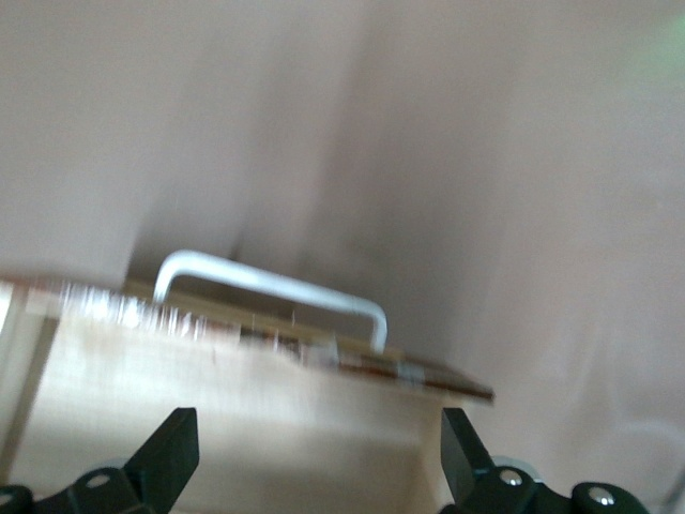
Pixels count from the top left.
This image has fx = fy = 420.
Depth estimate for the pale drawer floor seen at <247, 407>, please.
16.5 in.
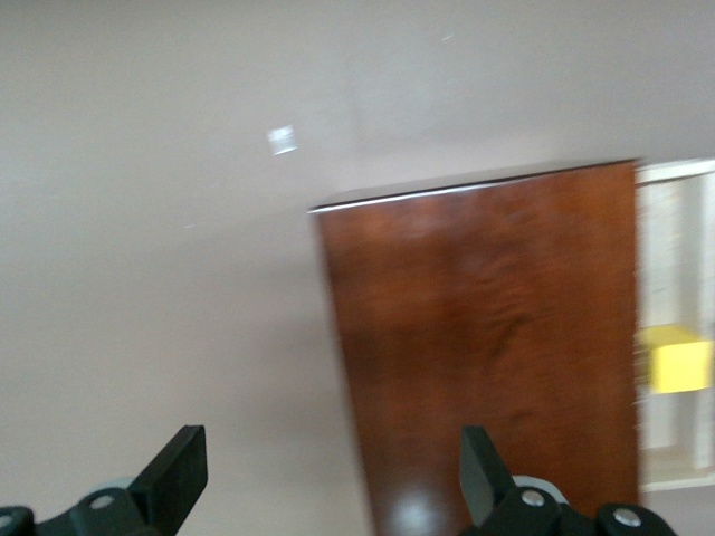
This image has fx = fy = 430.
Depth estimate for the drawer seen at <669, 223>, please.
21.1 in.
